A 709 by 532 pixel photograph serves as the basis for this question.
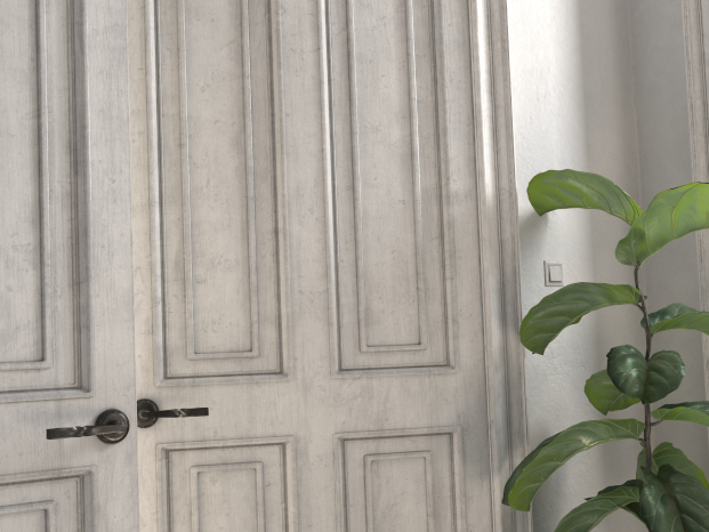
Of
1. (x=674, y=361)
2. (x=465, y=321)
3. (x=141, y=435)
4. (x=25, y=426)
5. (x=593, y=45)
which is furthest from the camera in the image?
(x=593, y=45)

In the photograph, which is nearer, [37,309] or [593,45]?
[37,309]

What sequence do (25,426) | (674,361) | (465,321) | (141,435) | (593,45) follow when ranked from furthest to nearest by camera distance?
(593,45) → (465,321) → (141,435) → (674,361) → (25,426)

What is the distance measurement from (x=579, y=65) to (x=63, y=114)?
1717 mm

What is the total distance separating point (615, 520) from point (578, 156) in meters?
1.17

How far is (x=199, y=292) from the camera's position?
2.85 metres

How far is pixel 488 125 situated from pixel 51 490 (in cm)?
161

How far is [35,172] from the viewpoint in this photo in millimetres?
2309

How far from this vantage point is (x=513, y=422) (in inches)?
117

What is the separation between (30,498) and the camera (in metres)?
2.24

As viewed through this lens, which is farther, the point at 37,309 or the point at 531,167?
the point at 531,167

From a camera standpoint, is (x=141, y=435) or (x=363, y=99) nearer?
(x=141, y=435)

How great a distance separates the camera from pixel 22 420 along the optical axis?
2224mm

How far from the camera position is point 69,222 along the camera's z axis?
7.68ft

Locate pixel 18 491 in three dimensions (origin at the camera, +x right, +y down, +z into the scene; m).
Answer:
(-0.73, 0.49, 2.23)

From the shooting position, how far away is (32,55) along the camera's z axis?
233 centimetres

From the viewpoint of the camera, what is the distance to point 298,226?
9.51 ft

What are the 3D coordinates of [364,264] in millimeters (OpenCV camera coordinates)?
(30, -5, 2951)

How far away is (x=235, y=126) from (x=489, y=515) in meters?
1.35

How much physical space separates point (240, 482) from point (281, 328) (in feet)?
1.46

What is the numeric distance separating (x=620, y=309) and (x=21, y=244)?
1.93m

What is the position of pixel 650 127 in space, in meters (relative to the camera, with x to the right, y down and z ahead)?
(0.99, -0.46, 3.37)

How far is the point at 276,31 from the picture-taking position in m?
2.93
